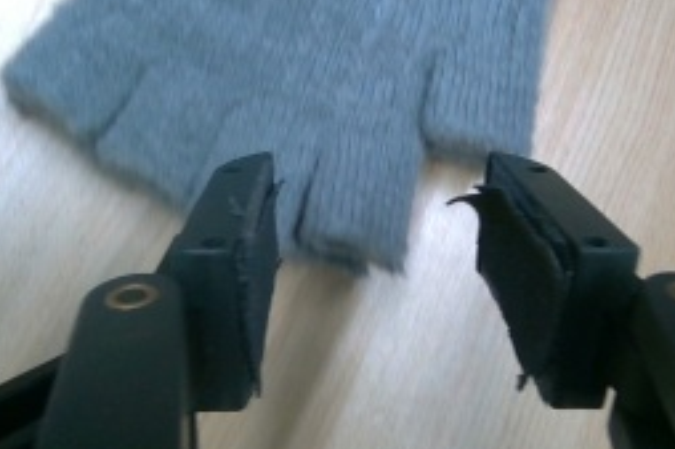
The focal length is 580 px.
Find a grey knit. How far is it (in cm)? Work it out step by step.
Position in the image: (306, 27)
Endpoints: (53, 18), (532, 99)
Size in pixels = sqrt((532 - 53)^2 + (99 - 18)^2) = 486 px
Physical size: about 12.6 cm
Distance = focal length * physical size / size in pixels = 580 * 12.6 / 486 = 15.0 cm
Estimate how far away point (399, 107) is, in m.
0.15
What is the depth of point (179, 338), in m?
0.07
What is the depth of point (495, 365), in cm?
14.8
